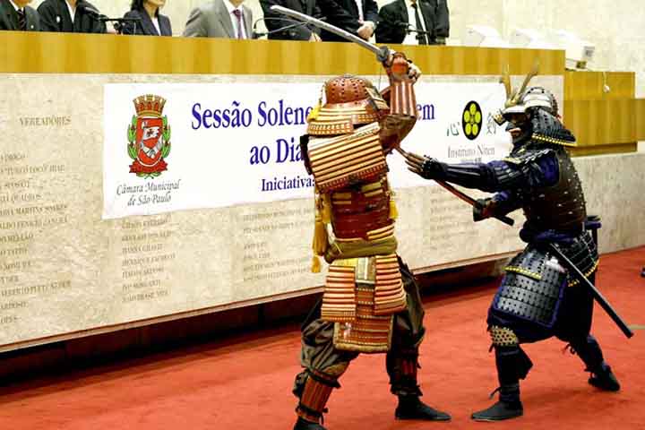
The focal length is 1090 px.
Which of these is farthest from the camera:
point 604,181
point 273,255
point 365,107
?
point 604,181

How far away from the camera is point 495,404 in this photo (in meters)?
5.85

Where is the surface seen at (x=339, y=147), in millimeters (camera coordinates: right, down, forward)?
(78, -317, 5113)

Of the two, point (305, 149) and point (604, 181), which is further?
point (604, 181)

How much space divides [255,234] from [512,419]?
2.45 metres

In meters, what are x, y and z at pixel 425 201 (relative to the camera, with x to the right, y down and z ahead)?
(0.82, -0.11, 8.74)

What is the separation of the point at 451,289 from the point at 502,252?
1.82 feet

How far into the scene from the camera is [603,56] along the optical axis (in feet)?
46.0

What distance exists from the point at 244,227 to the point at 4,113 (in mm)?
1932

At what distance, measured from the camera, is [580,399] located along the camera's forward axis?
621 centimetres

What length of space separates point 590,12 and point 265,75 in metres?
7.77

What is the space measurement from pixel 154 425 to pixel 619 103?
741cm

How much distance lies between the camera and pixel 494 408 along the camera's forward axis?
5.78 m

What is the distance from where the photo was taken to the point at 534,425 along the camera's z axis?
5707 mm

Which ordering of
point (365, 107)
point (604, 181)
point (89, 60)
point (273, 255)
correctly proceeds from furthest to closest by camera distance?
point (604, 181), point (273, 255), point (89, 60), point (365, 107)

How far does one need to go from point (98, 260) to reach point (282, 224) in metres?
1.53

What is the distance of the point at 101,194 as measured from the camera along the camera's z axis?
260 inches

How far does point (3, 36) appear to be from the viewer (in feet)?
19.7

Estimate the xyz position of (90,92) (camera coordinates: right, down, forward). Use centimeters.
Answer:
(-138, -73, 650)

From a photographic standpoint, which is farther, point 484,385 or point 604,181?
point 604,181

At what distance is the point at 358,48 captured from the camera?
809cm

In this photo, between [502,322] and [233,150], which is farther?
[233,150]

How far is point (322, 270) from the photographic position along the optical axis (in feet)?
26.2
